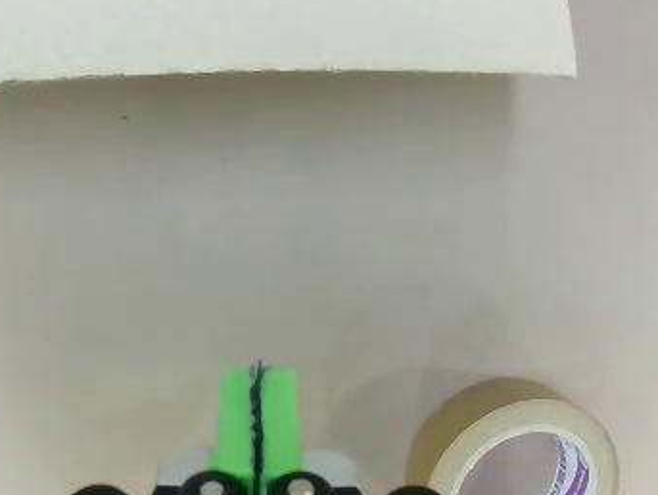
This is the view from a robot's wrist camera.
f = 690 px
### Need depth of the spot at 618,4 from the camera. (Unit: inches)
14.7 in.

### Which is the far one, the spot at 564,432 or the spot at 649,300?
The spot at 649,300.

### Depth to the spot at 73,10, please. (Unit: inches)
9.6 in.

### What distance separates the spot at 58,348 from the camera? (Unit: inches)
14.1 in.

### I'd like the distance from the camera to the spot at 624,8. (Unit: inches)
14.7 in.

